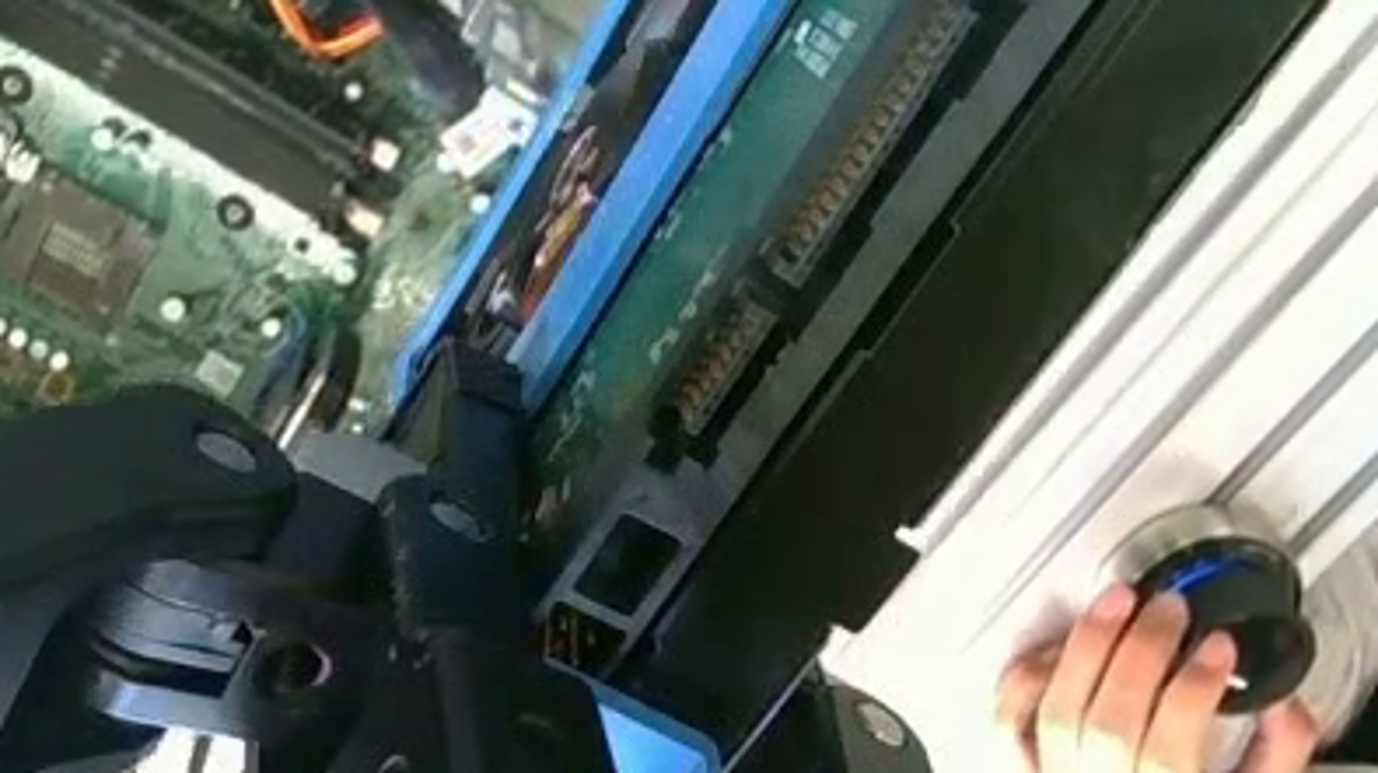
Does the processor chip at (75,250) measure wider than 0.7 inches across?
Yes.
